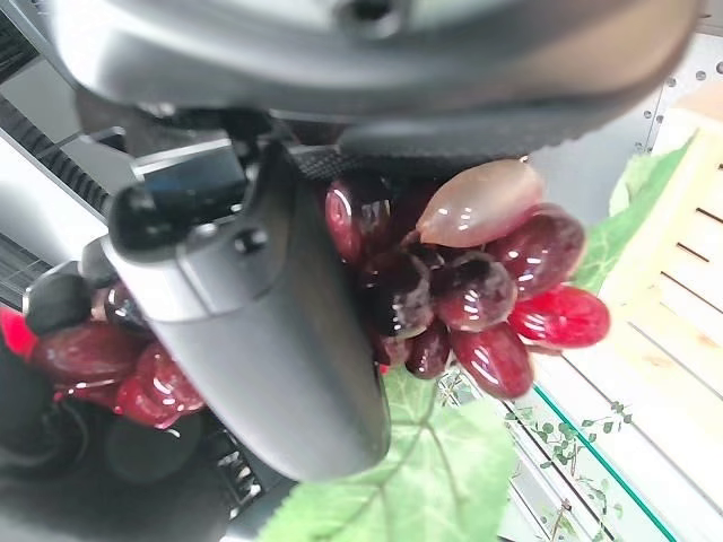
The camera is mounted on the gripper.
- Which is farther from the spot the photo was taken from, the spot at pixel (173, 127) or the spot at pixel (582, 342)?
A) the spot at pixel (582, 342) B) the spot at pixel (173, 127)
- A) the spot at pixel (582, 342)
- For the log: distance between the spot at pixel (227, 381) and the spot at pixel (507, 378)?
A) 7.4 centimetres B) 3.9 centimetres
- A) 7.4 centimetres
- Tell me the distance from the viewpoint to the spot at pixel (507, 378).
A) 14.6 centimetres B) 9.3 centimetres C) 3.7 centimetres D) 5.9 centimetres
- B) 9.3 centimetres
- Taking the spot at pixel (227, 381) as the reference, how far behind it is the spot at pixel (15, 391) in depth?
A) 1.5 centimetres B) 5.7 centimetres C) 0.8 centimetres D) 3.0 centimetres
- D) 3.0 centimetres
